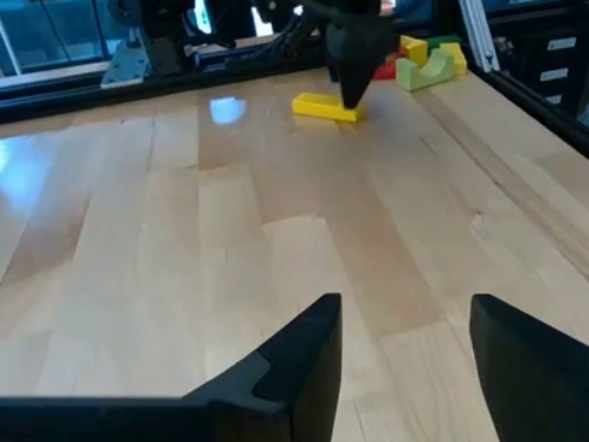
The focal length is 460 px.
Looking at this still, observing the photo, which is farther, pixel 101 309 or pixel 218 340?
pixel 101 309

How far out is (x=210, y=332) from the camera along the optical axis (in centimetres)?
28.3

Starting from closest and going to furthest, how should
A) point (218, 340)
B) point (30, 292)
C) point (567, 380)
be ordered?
point (567, 380) < point (218, 340) < point (30, 292)

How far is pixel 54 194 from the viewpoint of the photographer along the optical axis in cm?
43.8

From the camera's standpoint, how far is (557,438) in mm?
62

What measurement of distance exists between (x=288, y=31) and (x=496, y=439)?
53.9 cm

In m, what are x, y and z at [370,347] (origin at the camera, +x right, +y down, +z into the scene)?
(0.043, 0.072, 0.254)

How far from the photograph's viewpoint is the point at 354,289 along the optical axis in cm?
29.1

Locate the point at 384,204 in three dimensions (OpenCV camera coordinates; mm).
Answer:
(71, -13, 355)

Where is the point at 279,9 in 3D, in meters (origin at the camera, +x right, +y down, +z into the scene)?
(-0.011, -0.178, 0.396)

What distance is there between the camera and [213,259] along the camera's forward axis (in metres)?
0.336

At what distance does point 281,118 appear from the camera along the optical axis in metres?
0.501

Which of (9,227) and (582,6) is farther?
(582,6)

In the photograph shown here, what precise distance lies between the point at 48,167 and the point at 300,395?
487mm

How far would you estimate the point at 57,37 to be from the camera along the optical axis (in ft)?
8.269

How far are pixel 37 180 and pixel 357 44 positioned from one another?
0.323 m

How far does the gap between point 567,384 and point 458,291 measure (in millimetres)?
227

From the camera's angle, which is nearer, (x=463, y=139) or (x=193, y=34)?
(x=463, y=139)

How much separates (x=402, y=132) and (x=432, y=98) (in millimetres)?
85

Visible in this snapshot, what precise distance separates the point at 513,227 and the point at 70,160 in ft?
1.377

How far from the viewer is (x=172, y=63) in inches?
23.19

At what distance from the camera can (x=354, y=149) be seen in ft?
1.408

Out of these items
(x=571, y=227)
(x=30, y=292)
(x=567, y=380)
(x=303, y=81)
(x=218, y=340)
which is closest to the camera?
(x=567, y=380)
